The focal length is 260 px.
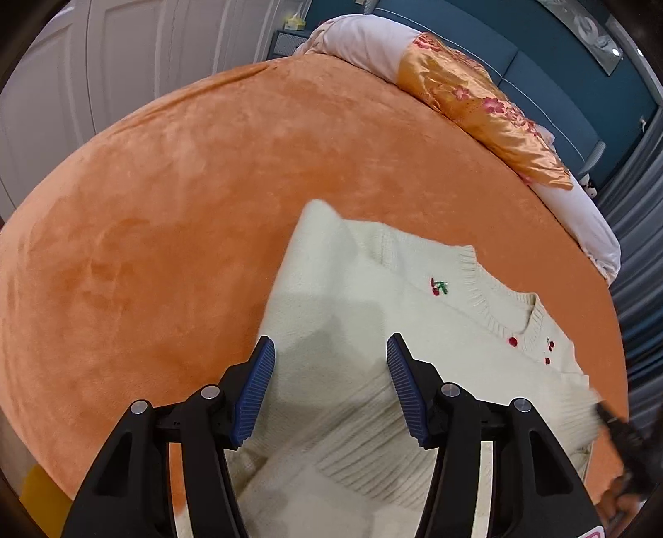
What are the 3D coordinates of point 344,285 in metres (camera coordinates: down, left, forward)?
(0.003, -0.007, 0.168)

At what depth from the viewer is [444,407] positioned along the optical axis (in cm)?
7.0

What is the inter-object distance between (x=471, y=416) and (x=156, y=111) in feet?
1.41

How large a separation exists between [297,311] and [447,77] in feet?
2.90

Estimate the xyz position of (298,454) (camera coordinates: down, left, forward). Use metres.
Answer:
(0.091, 0.018, 0.112)

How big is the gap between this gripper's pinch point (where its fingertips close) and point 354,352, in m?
0.02

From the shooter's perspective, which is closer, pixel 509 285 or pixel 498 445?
pixel 498 445

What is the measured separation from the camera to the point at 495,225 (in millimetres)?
374

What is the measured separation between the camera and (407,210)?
0.29 meters

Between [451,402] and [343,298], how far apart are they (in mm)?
103

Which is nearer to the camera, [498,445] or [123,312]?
[498,445]

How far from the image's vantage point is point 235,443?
0.203ft

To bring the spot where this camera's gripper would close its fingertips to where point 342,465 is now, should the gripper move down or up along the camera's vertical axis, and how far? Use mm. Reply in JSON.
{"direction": "down", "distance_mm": 65}

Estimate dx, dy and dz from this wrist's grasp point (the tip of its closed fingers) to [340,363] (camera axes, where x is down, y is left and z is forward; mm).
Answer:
(13, -5, 12)

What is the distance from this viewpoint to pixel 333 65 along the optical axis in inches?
22.88

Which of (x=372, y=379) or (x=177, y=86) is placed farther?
(x=177, y=86)

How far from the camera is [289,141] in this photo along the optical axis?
281mm

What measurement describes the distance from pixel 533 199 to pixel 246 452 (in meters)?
0.94

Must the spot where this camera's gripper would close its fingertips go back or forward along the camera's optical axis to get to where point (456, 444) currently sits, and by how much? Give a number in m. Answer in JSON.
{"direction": "back", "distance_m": 0.078}

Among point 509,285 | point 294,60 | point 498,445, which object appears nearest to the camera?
point 498,445

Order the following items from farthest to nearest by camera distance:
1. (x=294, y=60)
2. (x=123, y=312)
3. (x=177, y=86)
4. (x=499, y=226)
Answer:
1. (x=177, y=86)
2. (x=294, y=60)
3. (x=499, y=226)
4. (x=123, y=312)

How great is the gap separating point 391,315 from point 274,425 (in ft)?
0.34

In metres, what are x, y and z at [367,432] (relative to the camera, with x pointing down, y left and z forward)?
(0.084, -0.019, 0.123)

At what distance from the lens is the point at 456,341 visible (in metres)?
0.19

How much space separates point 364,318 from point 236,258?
103 millimetres

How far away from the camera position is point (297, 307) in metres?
0.15

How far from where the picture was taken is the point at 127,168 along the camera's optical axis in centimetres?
18.3
